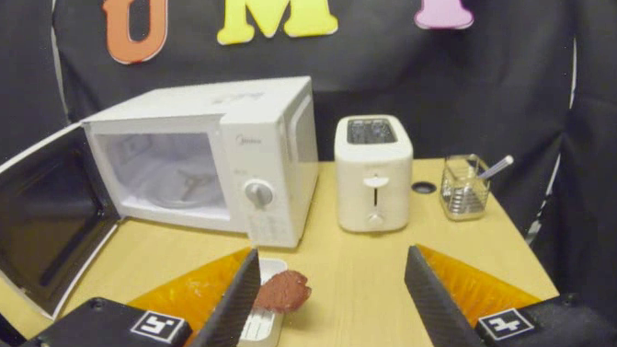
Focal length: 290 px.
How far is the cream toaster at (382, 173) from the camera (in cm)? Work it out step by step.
Real size ≈ 11.7 cm
Opposite edges: (337, 173), (411, 173)
Size in the image = 411 − 337 = 74 px
Distance = focal length × real size / size in the image = 290 × 11.7 / 74 = 45.9 cm
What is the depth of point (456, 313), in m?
0.074
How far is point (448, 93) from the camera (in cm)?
77.2
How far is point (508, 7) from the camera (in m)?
0.649
